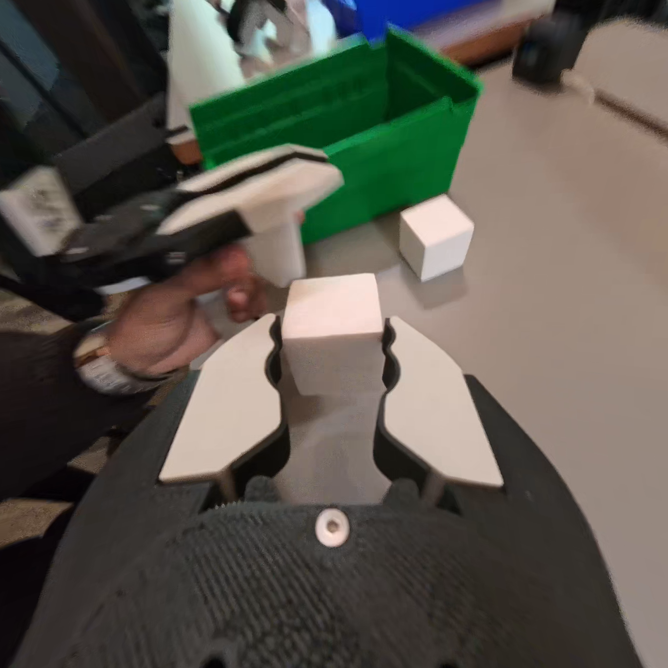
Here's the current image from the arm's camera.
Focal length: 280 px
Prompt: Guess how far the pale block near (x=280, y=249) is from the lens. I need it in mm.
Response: Roughly 158 mm.

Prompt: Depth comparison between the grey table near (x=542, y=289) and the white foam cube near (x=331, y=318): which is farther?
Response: The grey table is the more distant one.

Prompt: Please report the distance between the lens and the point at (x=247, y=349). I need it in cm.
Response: It's roughly 10.3 cm from the lens.

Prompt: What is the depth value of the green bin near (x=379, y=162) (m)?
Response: The camera is 0.280 m from the green bin near (x=379, y=162).

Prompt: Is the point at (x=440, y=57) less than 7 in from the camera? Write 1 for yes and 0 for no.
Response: 0

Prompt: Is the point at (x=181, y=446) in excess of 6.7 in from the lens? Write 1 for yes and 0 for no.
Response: 0

